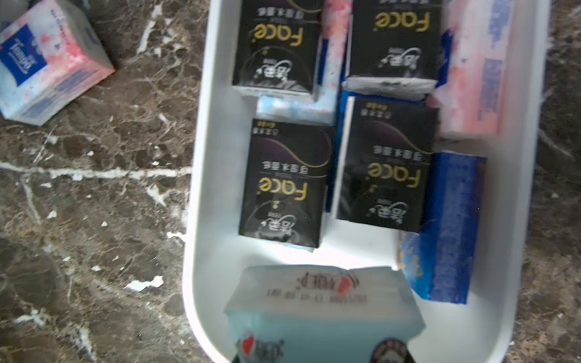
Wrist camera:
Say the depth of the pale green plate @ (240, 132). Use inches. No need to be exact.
I can't tell, because I don't see any pale green plate.
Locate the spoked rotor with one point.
No spoked rotor in view, so I can't say.
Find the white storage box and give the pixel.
(208, 141)
